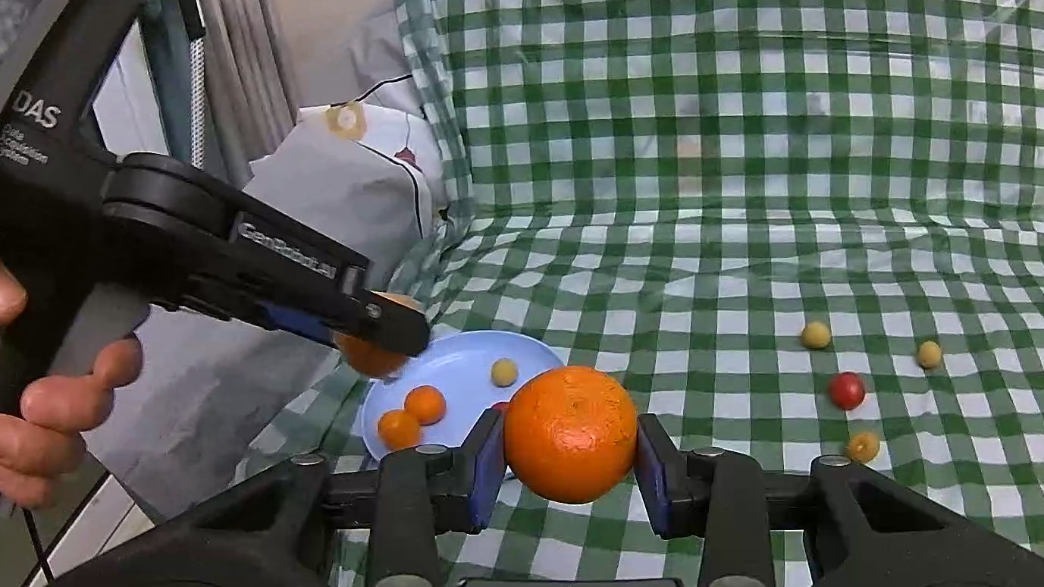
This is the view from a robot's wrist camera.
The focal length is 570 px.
**Reading the picture like a line of English text, which of the orange fruit at x=569, y=425 or the red fruit at x=848, y=391 would you reach last?**
The red fruit

**False or true: from the camera, it is false that the orange fruit at x=569, y=425 is right of the red fruit at x=848, y=391?**
True

